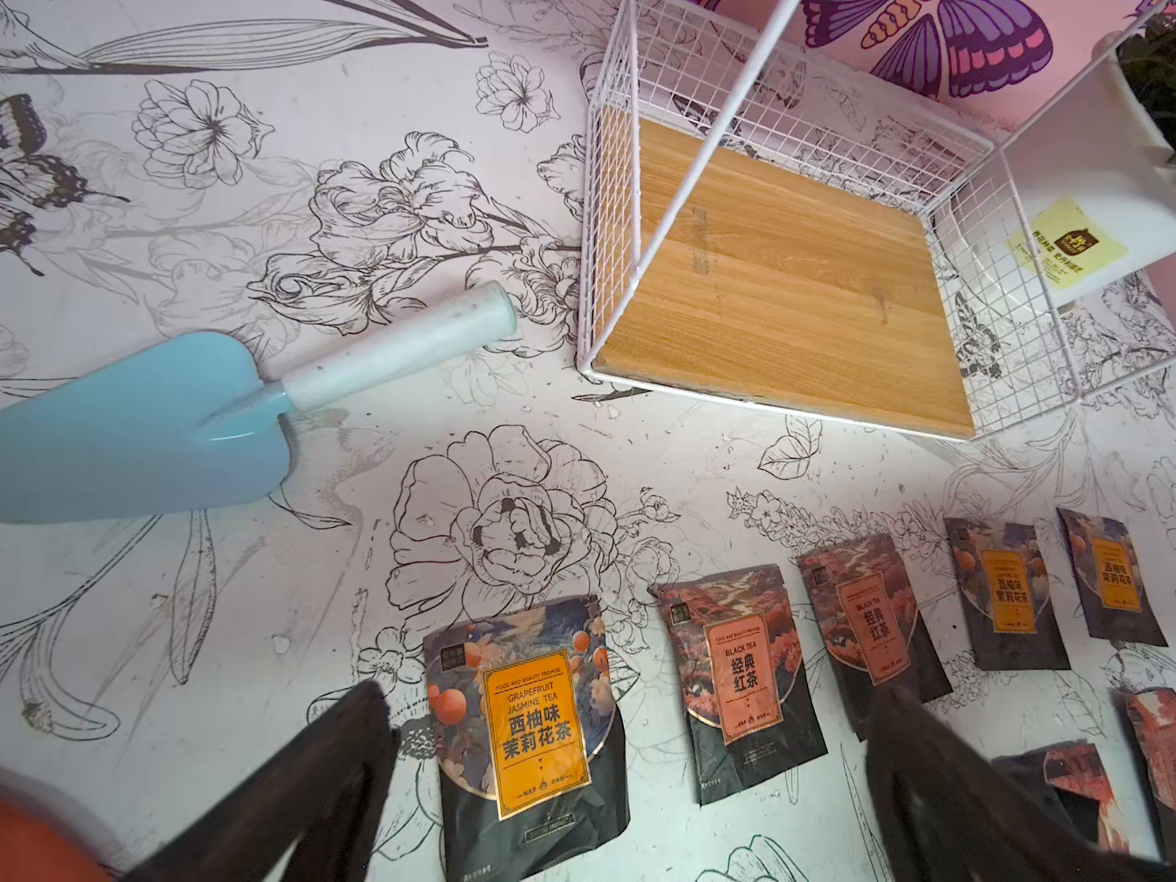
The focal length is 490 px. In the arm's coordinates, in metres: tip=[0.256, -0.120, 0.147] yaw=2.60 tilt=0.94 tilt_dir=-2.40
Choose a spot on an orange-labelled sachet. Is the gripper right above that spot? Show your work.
Orange-labelled sachet: at (535, 733)
Where the gripper would land: (519, 688)
Error right in the image ≈ 0.008 m
Error up in the image ≈ -0.015 m
Image right, in the arm's axes = (cos(yaw), sin(yaw)) = (cos(2.60), sin(2.60)) = (-0.857, 0.516)
Image up, in the arm's axes = (-sin(yaw), cos(yaw)) = (-0.516, -0.857)
Move = error right × image right + error up × image up = 0.008 × (-0.857, 0.516) + (-0.015) × (-0.516, -0.857) = (0.001, 0.017) m
New position = tip + move = (0.256, -0.120) + (0.001, 0.017) = (0.257, -0.103) m
Distance to move = √(0.001² + 0.017²) = 0.017 m
Lined up (within 0.02 m)? 0.017 < 0.02, so yes
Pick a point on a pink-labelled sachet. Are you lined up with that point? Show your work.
Pink-labelled sachet: at (742, 678)
Where the gripper would land: (519, 688)
Error right in the image ≈ 0.109 m
Error up in the image ≈ 0.001 m
Image right, in the arm's axes = (cos(yaw), sin(yaw)) = (cos(2.60), sin(2.60)) = (-0.857, 0.516)
Image up, in the arm's axes = (-sin(yaw), cos(yaw)) = (-0.516, -0.857)
Move = error right × image right + error up × image up = 0.109 × (-0.857, 0.516) + 0.001 × (-0.516, -0.857) = (-0.094, 0.055) m
New position = tip + move = (0.256, -0.120) + (-0.094, 0.055) = (0.162, -0.065) m
Distance to move = √((-0.094)² + 0.055²) = 0.109 m
Lined up (within 0.02 m)? 0.109 ≥ 0.02, so no
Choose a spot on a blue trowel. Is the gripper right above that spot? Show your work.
Blue trowel: at (126, 426)
Where the gripper would land: (519, 688)
Error right in the image ≈ -0.156 m
Error up in the image ≈ 0.087 m
Image right, in the arm's axes = (cos(yaw), sin(yaw)) = (cos(2.60), sin(2.60)) = (-0.857, 0.516)
Image up, in the arm's axes = (-sin(yaw), cos(yaw)) = (-0.516, -0.857)
Move = error right × image right + error up × image up = -0.156 × (-0.857, 0.516) + 0.087 × (-0.516, -0.857) = (0.089, -0.155) m
New position = tip + move = (0.256, -0.120) + (0.089, -0.155) = (0.345, -0.275) m
Distance to move = √(0.089² + (-0.155)²) = 0.179 m
Lined up (within 0.02 m)? 0.179 ≥ 0.02, so no
